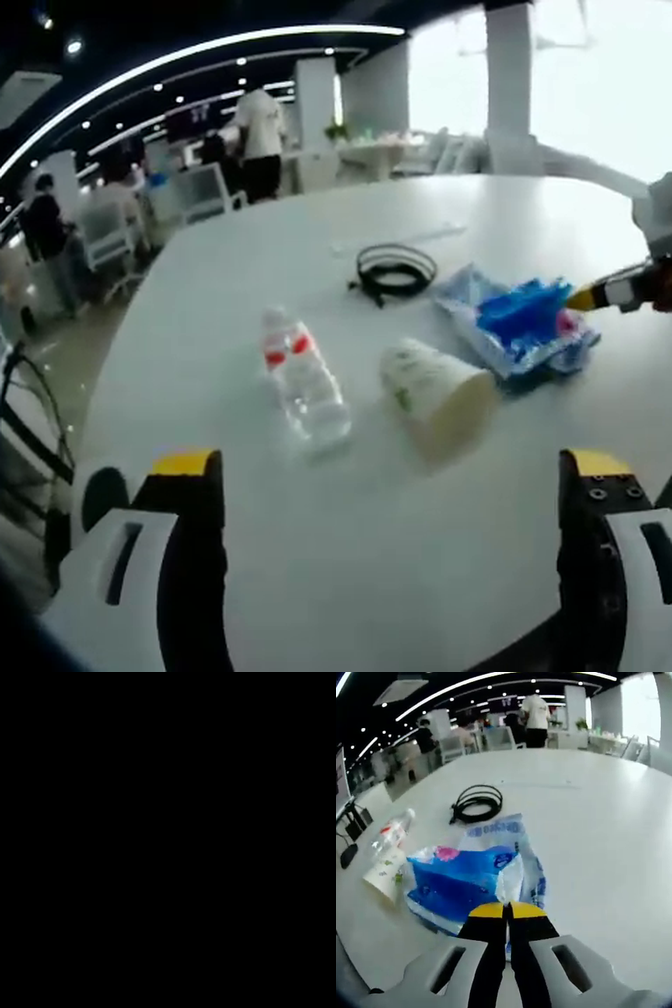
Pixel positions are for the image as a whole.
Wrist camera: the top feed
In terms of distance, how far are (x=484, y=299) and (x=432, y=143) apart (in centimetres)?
272.7

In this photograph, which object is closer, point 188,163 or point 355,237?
point 355,237

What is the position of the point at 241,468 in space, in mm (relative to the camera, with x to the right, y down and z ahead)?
(-85, 112, 230)

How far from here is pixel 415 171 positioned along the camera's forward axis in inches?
91.42

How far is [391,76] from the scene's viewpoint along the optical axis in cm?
342.4

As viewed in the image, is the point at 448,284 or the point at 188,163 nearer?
the point at 448,284

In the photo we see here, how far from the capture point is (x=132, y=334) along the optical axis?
0.427 metres

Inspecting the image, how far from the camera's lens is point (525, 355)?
24.1 cm

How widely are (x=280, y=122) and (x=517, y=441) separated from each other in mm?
2869

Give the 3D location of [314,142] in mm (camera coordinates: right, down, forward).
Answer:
(-556, -3595, 4723)

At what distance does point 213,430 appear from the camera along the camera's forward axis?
26.4cm

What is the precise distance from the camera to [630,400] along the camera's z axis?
0.625ft

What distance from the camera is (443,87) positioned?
102.88 inches

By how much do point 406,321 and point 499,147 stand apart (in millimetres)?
1408

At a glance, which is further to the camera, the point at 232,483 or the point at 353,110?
the point at 353,110

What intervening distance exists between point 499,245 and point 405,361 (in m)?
0.414

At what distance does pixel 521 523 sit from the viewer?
15.1 centimetres
